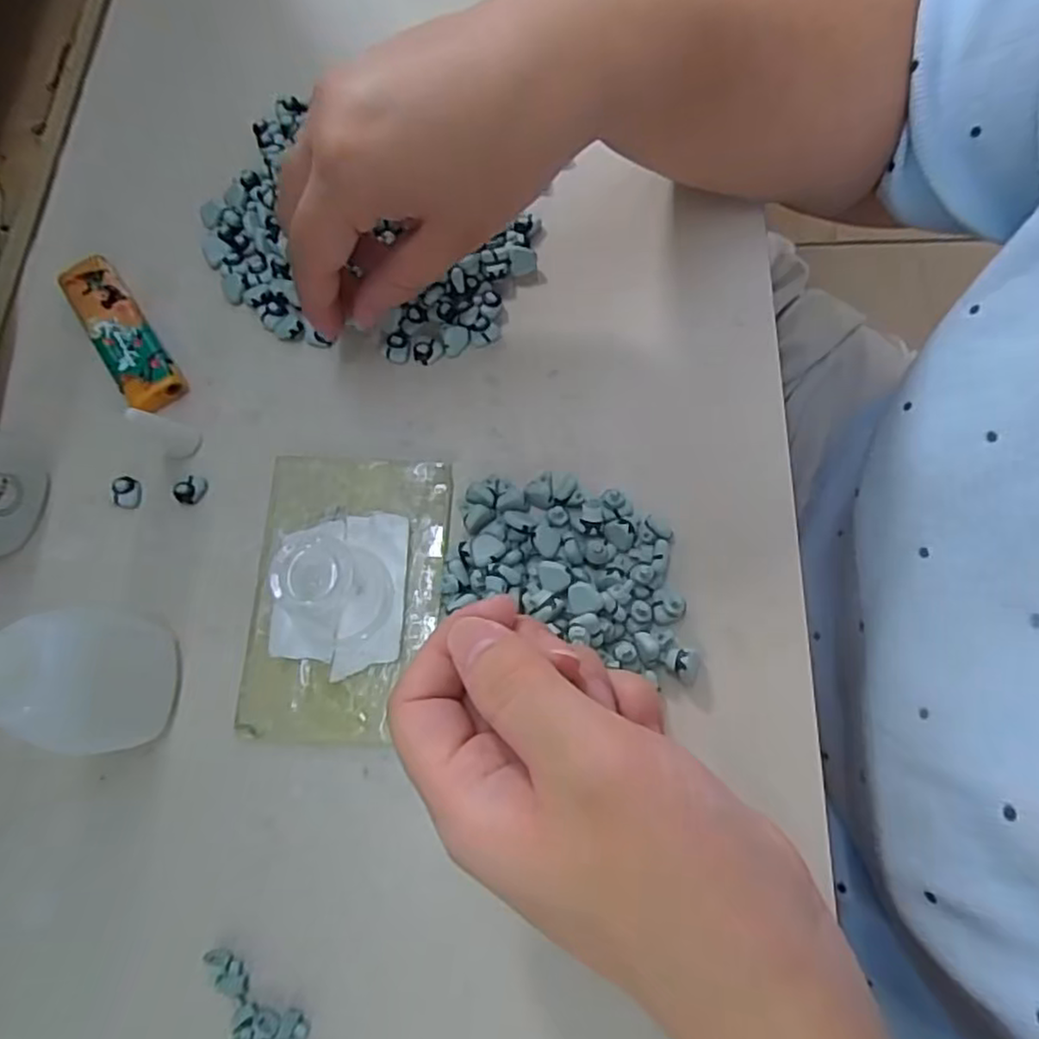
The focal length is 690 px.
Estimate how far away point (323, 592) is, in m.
0.221
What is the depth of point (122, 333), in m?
0.288
